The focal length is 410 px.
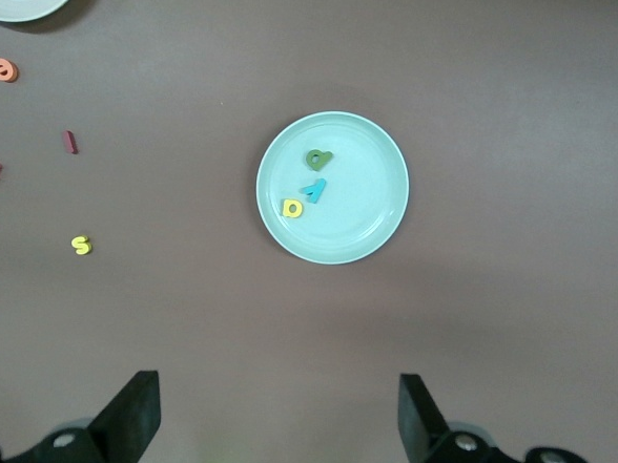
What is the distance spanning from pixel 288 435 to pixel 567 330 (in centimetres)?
45.9

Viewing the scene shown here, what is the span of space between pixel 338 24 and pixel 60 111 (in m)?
0.372

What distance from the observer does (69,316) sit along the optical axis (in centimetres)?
58.0

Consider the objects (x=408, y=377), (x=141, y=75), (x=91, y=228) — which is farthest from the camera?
(x=91, y=228)

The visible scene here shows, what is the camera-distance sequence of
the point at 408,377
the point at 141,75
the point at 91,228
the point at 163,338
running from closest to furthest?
1. the point at 408,377
2. the point at 141,75
3. the point at 91,228
4. the point at 163,338

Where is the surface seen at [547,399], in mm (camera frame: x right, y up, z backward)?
(378, -267, -637)

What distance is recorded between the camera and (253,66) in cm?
51.6

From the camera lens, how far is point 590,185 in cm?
56.6

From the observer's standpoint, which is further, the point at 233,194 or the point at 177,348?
the point at 177,348

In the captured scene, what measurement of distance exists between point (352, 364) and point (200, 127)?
40.4 cm

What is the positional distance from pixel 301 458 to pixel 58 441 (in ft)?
2.052

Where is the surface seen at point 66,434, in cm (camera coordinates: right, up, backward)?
(-6.5, -5.5, -10.8)

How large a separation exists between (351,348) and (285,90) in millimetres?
377

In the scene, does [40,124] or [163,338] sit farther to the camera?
[163,338]

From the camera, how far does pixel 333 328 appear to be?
597 mm

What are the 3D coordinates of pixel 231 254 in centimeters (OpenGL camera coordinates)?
(-10.8, -3.2, -56.9)

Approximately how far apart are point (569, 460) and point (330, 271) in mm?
486

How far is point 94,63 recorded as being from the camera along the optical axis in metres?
0.508

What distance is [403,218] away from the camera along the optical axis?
0.566 metres

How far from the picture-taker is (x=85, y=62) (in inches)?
19.99

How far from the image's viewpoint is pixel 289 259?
0.573 metres

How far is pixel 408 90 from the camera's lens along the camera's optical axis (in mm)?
530

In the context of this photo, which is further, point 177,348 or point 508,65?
point 177,348
